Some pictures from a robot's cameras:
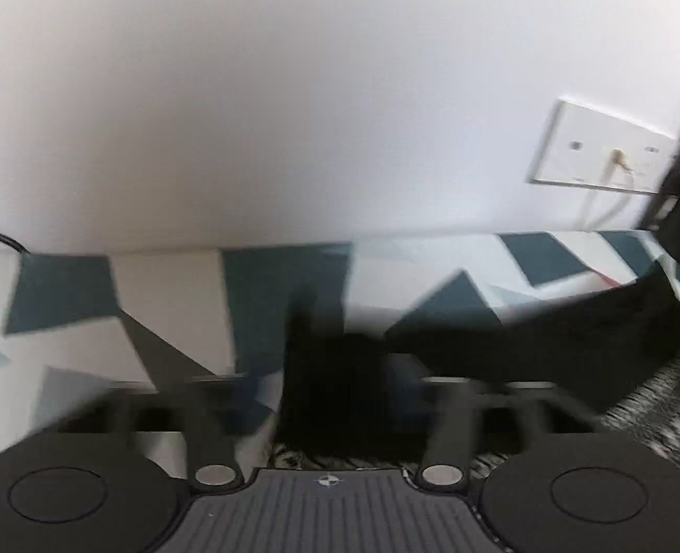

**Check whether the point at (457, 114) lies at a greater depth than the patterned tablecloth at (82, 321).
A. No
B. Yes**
B

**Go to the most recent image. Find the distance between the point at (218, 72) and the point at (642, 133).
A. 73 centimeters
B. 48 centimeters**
B

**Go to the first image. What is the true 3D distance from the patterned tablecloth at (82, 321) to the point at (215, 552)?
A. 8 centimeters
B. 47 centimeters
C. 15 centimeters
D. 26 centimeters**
D

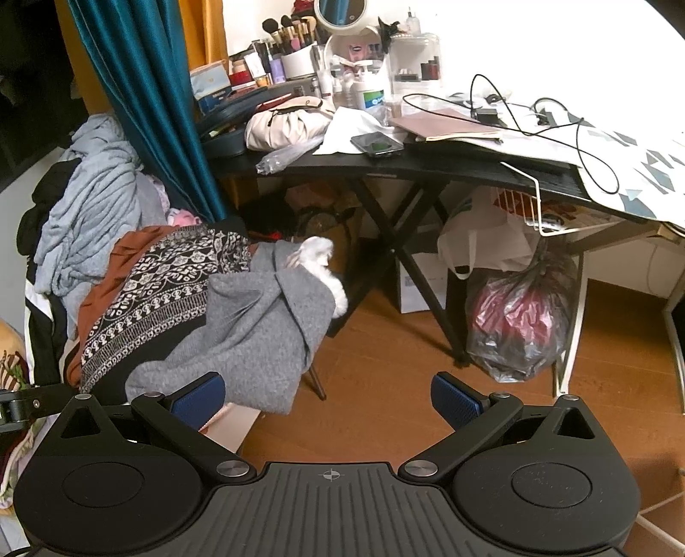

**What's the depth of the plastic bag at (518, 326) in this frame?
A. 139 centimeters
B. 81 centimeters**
B

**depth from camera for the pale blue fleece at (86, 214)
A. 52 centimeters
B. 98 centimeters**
A

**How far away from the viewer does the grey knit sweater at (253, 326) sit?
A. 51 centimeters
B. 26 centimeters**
A

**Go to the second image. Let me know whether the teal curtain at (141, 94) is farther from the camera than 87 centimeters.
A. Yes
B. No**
B

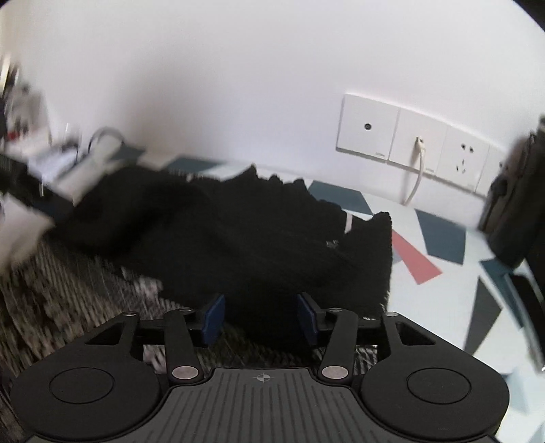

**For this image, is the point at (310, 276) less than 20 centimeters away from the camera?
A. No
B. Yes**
B

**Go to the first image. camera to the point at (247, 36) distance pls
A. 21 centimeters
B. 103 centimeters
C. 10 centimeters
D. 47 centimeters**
A

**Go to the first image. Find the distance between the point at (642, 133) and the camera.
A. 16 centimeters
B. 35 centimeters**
B

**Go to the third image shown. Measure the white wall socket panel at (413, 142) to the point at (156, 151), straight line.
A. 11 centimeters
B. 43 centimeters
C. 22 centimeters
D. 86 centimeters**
B

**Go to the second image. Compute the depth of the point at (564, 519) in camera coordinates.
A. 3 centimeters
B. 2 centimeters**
A

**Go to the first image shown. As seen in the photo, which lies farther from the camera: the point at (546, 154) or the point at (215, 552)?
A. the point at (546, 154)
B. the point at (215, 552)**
A

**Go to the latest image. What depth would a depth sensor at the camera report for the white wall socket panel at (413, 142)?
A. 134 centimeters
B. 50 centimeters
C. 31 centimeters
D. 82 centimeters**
C

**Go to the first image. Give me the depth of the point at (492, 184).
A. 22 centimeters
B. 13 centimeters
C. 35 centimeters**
C

